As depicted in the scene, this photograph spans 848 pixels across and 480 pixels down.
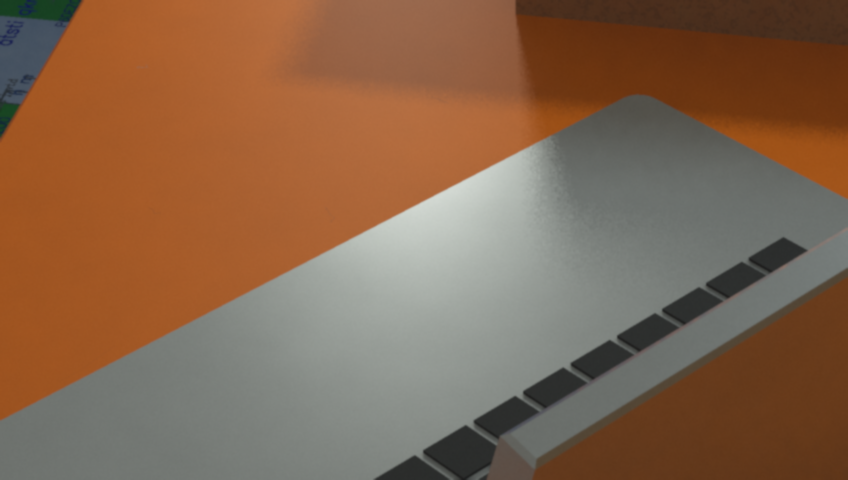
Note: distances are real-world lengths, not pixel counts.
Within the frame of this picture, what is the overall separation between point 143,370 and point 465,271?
0.340 feet

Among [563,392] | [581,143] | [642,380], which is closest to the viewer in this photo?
[642,380]

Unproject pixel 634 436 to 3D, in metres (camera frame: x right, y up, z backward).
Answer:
(0.034, -0.032, -0.409)

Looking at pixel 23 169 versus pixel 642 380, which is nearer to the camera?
pixel 642 380

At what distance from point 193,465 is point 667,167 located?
20.2 cm

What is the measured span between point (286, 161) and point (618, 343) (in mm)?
153

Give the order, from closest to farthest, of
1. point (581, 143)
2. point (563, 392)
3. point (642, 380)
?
point (642, 380) < point (563, 392) < point (581, 143)

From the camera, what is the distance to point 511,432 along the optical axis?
0.392m

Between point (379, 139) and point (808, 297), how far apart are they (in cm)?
42.9

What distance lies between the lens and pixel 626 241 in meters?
0.774

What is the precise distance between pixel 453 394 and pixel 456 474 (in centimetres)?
3.5

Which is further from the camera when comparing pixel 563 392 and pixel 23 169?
pixel 23 169

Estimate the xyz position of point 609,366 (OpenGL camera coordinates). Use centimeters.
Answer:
(5.2, -3.6, -72.2)

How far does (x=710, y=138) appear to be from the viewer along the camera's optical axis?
0.822 meters

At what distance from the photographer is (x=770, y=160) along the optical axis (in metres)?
0.811

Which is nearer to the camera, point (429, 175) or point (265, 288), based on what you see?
point (265, 288)

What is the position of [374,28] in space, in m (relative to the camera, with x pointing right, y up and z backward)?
(-0.018, 0.075, -0.904)

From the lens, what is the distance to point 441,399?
71.1cm

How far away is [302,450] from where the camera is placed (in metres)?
0.693

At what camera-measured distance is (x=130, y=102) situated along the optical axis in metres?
0.864

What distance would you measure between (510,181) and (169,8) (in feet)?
0.582

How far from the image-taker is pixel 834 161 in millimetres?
833

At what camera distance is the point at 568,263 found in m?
0.765
